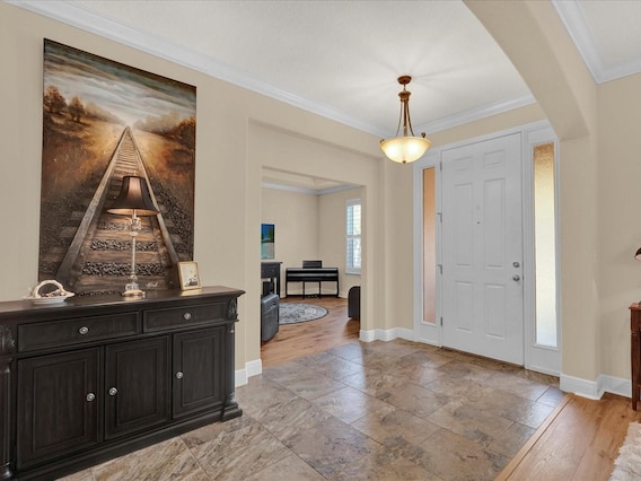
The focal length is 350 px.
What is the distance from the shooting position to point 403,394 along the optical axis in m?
3.13

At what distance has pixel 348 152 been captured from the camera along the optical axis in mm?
4673

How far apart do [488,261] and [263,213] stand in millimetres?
6123

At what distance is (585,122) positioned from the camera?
2.87 metres

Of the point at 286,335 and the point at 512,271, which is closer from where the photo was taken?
the point at 512,271

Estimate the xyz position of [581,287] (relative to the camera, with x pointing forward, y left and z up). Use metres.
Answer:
(3.07, -2.35, -0.42)

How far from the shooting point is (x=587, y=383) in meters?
3.01

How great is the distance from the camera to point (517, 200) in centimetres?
383

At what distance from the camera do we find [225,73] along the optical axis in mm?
3298

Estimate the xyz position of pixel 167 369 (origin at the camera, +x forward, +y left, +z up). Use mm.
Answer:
(2488, 1058, -898)

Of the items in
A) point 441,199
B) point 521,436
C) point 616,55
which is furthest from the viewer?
point 441,199

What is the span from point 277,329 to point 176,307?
292cm

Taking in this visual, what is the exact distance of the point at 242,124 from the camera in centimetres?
344

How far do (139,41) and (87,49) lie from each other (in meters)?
0.38

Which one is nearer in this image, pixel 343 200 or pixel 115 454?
pixel 115 454

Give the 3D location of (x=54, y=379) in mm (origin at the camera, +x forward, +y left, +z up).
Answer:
(2079, 1522, -800)

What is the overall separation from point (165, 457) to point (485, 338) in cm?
348

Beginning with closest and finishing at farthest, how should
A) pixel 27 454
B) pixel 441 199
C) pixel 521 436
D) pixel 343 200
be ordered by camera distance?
pixel 27 454
pixel 521 436
pixel 441 199
pixel 343 200

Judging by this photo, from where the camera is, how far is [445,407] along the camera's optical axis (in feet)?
9.42

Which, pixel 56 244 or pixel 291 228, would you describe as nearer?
pixel 56 244

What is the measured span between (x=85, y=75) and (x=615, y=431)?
15.1 feet

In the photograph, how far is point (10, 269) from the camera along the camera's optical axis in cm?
232

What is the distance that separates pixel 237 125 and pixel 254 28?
930mm
